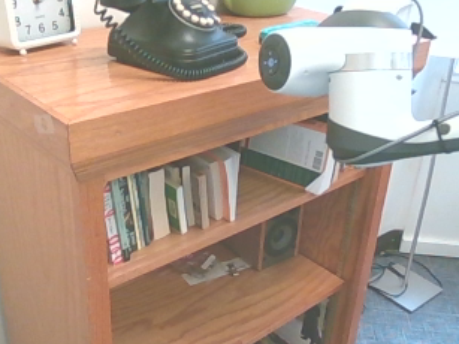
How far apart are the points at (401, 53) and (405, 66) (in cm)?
1.8
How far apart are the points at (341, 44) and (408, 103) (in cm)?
10.6
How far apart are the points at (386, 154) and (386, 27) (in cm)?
14.2
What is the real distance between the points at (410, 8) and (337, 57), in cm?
22.6
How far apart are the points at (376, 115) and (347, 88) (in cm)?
4.5
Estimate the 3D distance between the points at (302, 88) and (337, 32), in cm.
8.2
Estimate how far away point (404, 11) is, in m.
0.834
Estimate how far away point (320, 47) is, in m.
0.696
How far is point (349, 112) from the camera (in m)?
0.695
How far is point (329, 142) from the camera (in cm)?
72.5
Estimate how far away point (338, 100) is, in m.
0.705
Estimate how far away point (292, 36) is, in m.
0.710
